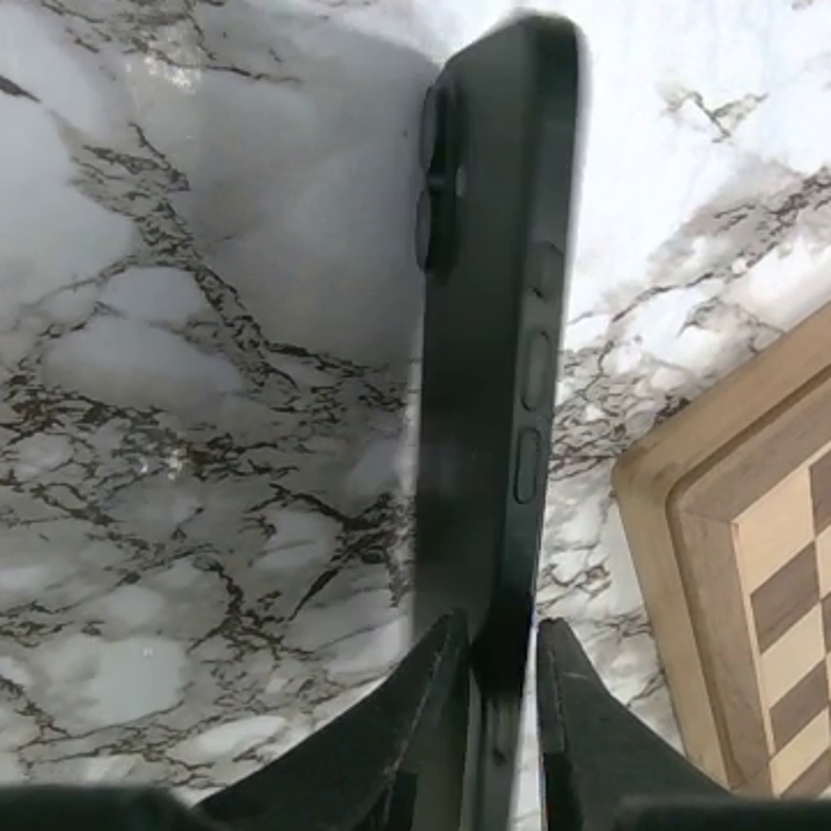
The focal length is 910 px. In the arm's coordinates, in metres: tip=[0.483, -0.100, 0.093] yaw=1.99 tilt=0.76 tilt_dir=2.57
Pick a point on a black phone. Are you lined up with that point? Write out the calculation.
Black phone: pixel (502, 109)
Going straight down, the gripper lands at: (314, 493)
Error right in the picture ≈ 0.016 m
Error up in the picture ≈ 0.078 m
Picture right, in the arm's axes = (cos(yaw), sin(yaw)) = (cos(1.99), sin(1.99)) = (-0.407, 0.913)
Picture up, in the arm's axes = (-sin(yaw), cos(yaw)) = (-0.913, -0.407)
Move = error right × picture right + error up × picture up = 0.016 × (-0.407, 0.913) + 0.078 × (-0.913, -0.407) = (-0.078, -0.017) m
Target = tip + move = (0.483, -0.100) + (-0.078, -0.017) = (0.405, -0.117) m
Distance to move = √((-0.078)² + (-0.017)²) = 0.080 m
Lined up (within 0.02 m)? 0.080 ≥ 0.02, so no
